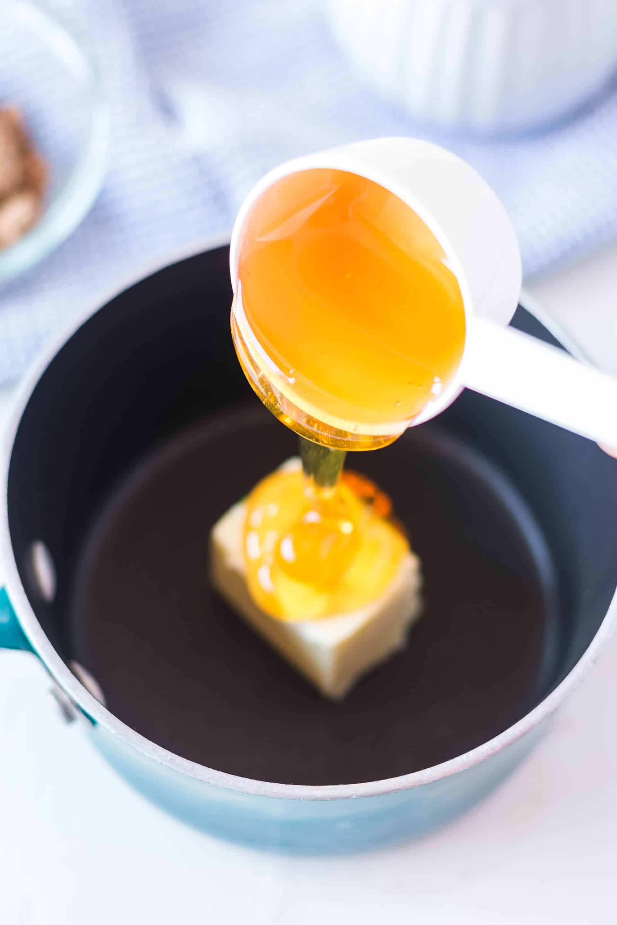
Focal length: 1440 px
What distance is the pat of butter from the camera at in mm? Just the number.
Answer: 356
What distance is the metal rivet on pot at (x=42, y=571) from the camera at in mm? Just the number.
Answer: 349
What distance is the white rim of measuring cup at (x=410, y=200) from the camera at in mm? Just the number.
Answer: 261
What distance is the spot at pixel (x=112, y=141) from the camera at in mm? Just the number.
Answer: 422
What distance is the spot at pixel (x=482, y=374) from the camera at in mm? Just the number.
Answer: 266
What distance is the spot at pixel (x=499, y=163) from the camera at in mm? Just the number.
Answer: 426
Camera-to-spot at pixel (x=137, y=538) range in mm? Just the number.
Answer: 406
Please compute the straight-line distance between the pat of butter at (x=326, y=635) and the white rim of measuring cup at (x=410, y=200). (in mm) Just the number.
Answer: 132
